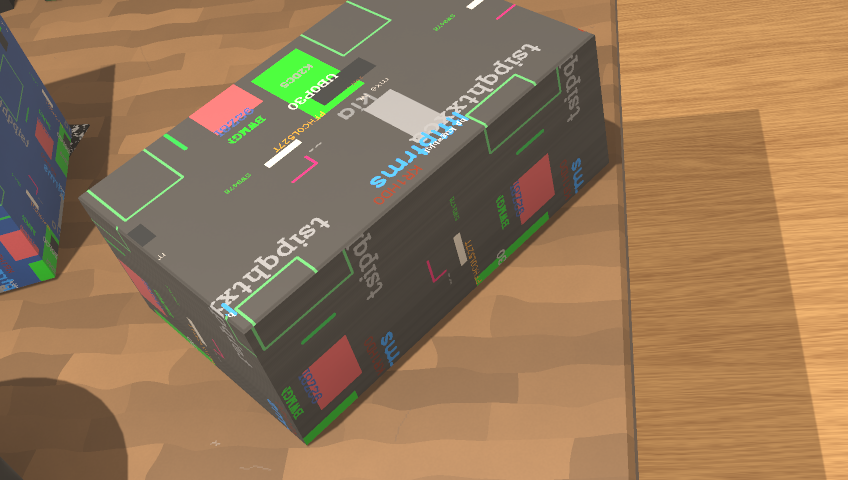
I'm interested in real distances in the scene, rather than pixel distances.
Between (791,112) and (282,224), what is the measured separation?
1.244m

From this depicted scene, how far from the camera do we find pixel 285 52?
1.196 ft

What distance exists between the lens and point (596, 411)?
30.7 cm

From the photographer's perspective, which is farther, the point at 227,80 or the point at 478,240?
the point at 227,80

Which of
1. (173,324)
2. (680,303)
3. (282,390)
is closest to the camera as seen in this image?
(282,390)

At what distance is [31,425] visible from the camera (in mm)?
351

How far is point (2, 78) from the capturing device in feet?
1.316

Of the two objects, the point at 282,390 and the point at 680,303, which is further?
the point at 680,303

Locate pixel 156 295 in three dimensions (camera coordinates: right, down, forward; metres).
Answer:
(-0.092, 0.019, 0.346)

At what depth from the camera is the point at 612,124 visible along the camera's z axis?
391mm

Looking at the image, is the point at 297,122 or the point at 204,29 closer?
the point at 297,122

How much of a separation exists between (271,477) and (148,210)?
0.093 metres

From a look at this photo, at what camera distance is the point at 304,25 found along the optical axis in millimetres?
484

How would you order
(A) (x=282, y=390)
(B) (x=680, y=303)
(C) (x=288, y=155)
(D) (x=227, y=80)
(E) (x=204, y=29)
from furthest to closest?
(B) (x=680, y=303), (E) (x=204, y=29), (D) (x=227, y=80), (C) (x=288, y=155), (A) (x=282, y=390)

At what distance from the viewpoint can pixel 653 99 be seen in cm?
148.2

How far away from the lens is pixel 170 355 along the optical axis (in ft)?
1.179

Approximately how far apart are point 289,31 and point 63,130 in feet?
0.374

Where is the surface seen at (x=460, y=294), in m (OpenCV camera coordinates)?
(0.012, 0.019, 0.345)

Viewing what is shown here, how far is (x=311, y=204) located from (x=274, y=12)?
0.719 feet

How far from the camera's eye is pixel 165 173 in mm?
332

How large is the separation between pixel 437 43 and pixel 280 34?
0.156 meters

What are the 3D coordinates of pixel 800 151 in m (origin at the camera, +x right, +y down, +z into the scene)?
(0.504, -0.118, 1.351)

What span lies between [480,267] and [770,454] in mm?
832
